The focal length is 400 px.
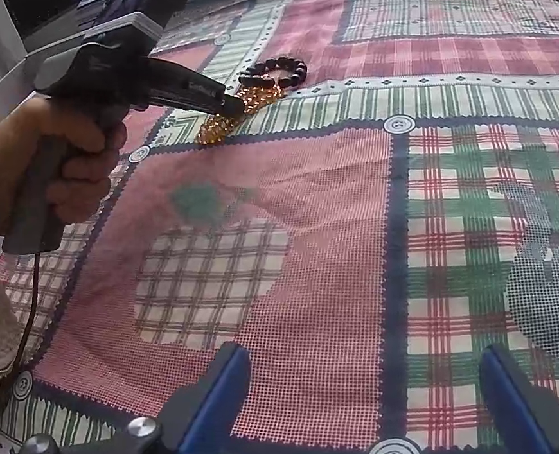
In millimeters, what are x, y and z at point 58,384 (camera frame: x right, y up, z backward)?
(-154, -100, -220)

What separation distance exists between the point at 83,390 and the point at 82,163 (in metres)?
0.141

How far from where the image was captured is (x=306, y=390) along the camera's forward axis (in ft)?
0.593

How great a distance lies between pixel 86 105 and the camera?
210mm

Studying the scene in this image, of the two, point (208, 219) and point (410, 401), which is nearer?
point (410, 401)

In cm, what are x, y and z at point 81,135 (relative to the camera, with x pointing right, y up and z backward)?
(-12.3, 5.5, -21.5)

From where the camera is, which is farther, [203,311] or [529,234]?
[203,311]

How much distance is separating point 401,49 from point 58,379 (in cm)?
42.1

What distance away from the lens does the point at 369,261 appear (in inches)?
8.46

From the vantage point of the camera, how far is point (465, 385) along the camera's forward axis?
0.510 feet

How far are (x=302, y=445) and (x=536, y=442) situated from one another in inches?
4.80

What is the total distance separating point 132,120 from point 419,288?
1.227 ft

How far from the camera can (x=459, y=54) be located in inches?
13.17

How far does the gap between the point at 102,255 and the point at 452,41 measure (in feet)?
1.283

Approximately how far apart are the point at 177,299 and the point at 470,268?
0.576 ft

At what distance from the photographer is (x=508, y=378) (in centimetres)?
8.4

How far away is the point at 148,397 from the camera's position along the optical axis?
20.2 centimetres

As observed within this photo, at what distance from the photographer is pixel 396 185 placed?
0.247m

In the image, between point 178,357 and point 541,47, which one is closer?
point 178,357

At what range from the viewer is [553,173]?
0.216m

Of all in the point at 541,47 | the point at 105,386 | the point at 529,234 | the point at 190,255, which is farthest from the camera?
the point at 541,47

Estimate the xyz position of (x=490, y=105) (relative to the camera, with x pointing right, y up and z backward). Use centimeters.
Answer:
(16.5, 10.0, -27.3)

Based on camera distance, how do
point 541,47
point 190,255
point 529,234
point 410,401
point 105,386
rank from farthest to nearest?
point 541,47 > point 190,255 > point 105,386 > point 529,234 > point 410,401
